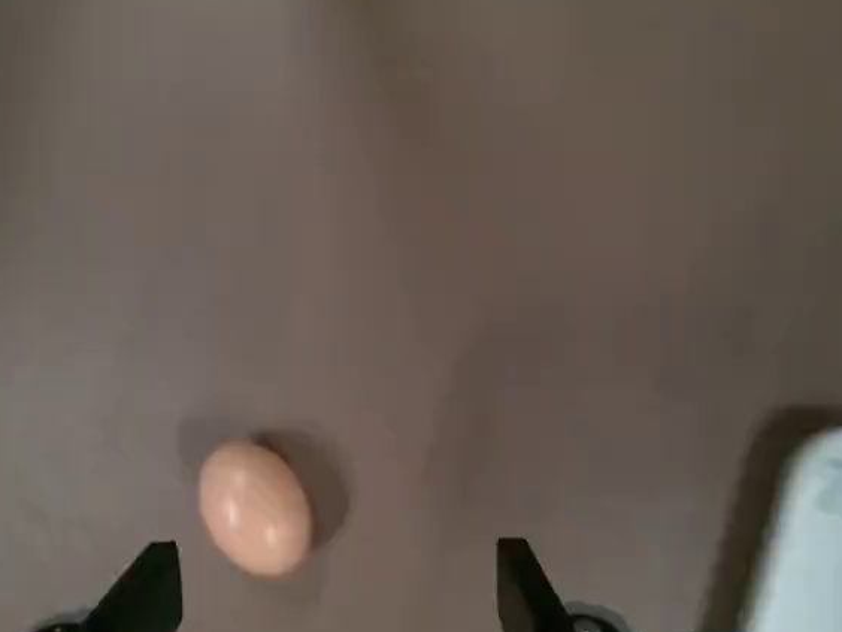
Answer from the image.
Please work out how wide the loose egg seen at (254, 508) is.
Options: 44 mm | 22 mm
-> 44 mm
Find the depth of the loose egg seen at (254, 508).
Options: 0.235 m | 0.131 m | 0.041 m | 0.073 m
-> 0.235 m
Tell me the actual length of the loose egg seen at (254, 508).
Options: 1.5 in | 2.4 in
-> 2.4 in
